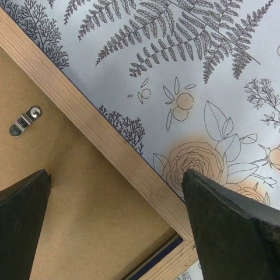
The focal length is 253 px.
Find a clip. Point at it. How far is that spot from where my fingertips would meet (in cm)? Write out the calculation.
Where the fingertips would meet: pixel (115, 173), depth ≈ 14.9 cm
Clip: pixel (24, 122), depth ≈ 14.8 cm
Ahead = object depth - fingertip depth = 14.8 - 14.9 = -0.1 cm
Right of the fingertips ≈ -5.3 cm
Down from the fingertips ≈ -3.0 cm
Total distance = sqrt(ahead^2 + right^2 + down^2) = sqrt((-0.1)^2 + (-5.3)^2 + (-3.0)^2) = 6.1 cm
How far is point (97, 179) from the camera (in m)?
0.15
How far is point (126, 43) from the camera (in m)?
0.15
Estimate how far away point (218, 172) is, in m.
0.16
